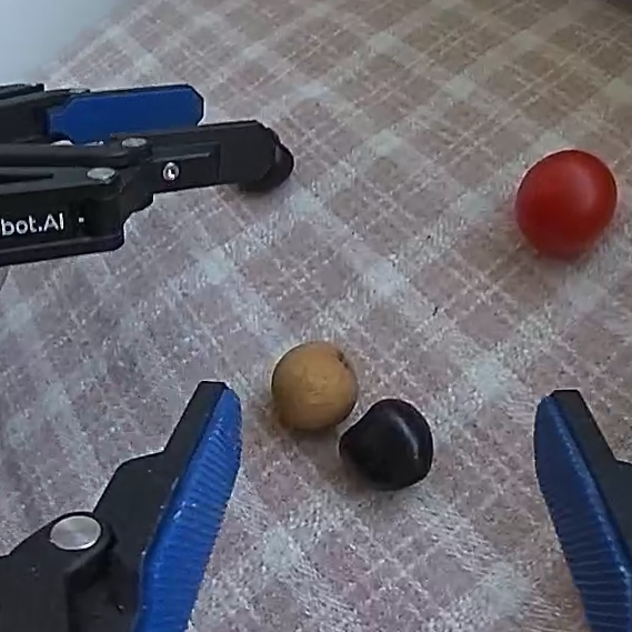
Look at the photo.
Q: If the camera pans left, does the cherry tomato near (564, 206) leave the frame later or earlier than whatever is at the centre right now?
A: earlier
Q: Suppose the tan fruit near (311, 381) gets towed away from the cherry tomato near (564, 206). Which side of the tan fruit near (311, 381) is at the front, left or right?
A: left
